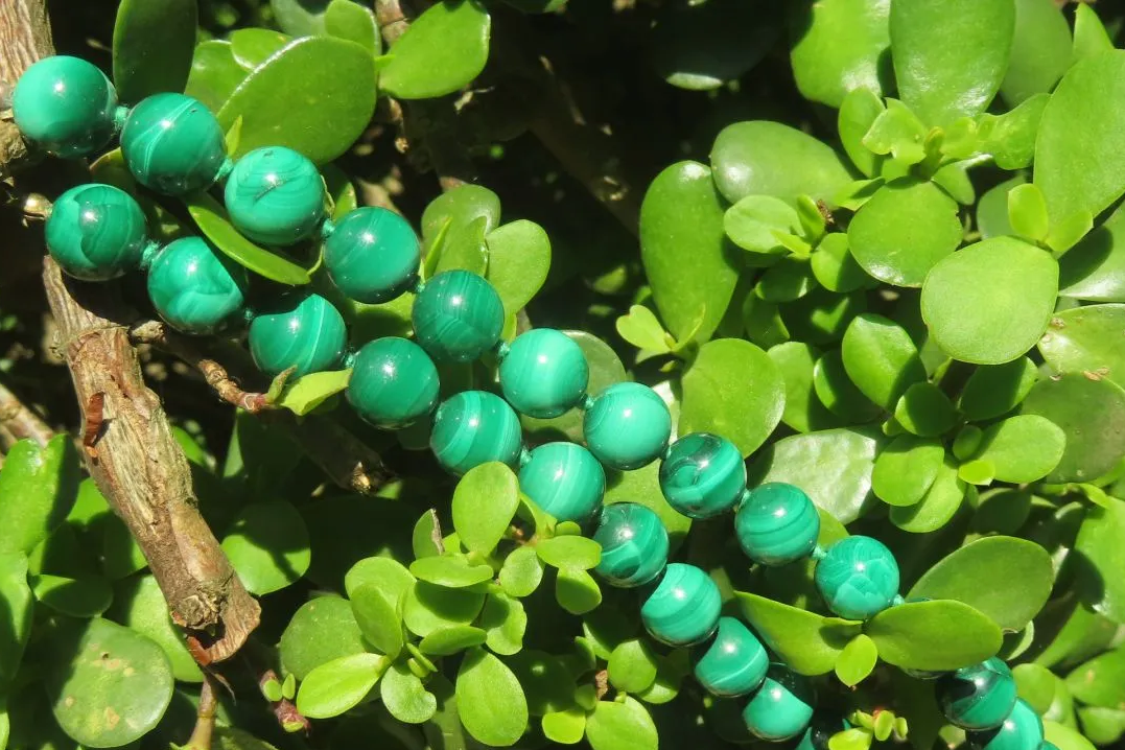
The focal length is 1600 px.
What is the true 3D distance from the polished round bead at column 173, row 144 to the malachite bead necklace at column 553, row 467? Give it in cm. Between the polished round bead at column 173, row 144 and the malachite bead necklace at column 553, row 467, the distance is 5.6 cm.
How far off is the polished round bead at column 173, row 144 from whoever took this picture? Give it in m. Seen from the camera, the polished round bead at column 173, row 144 lies at a depth of 0.180 m.
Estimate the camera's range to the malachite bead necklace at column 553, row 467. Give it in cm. The distance between the lens and the malachite bead necklace at column 553, row 467 is 18.7 cm.
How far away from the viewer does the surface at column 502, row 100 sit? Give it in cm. The surface at column 502, row 100 sits 23.5 cm from the camera.
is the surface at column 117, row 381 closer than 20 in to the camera Yep.
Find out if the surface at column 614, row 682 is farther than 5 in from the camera Yep.
